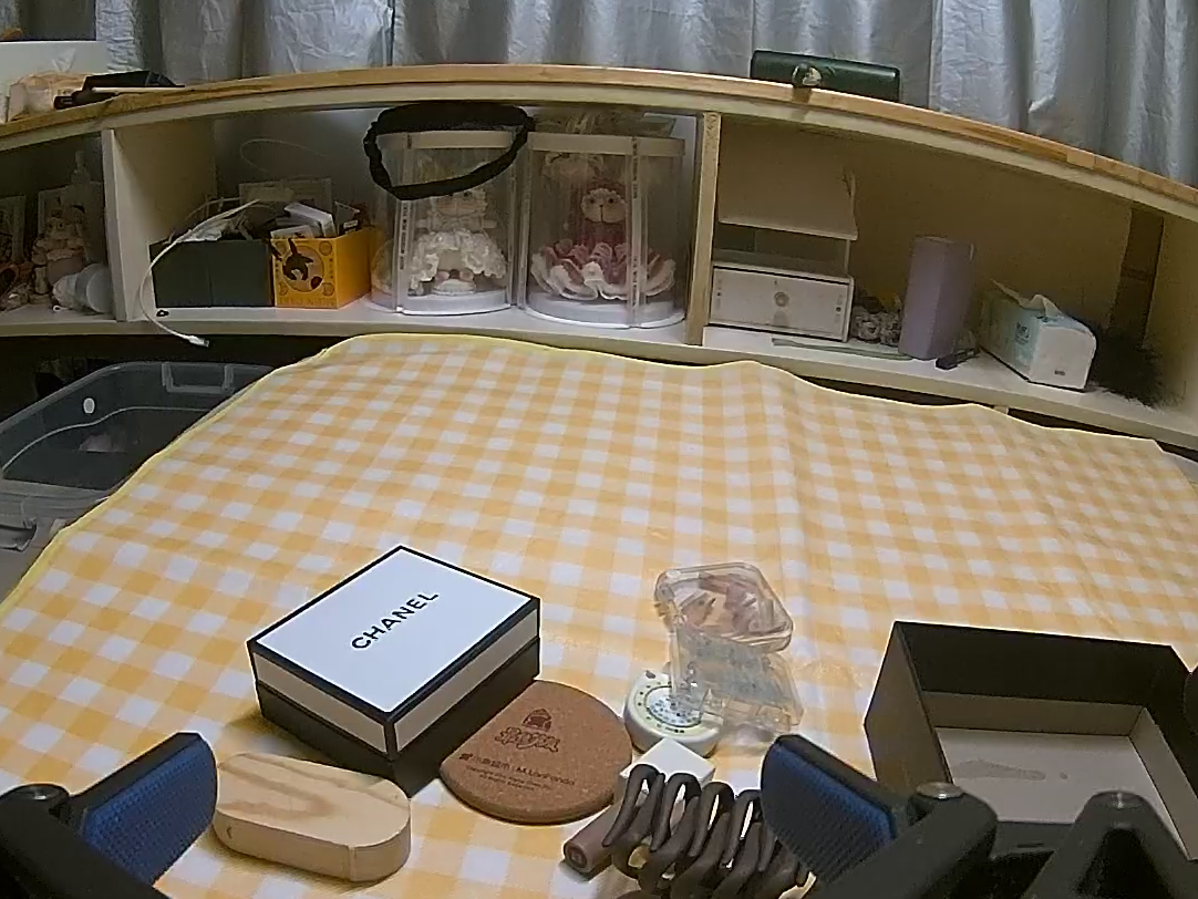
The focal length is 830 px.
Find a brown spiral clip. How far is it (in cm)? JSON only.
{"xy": [696, 847], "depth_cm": 30.6}
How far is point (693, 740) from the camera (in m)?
0.40
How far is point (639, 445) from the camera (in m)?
0.69
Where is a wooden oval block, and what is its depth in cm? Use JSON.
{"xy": [315, 817], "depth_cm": 33.1}
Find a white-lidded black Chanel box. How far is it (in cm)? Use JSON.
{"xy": [389, 668], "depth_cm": 37.4}
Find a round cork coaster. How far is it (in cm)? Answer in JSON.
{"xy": [548, 757], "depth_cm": 39.3}
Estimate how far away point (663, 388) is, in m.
0.78
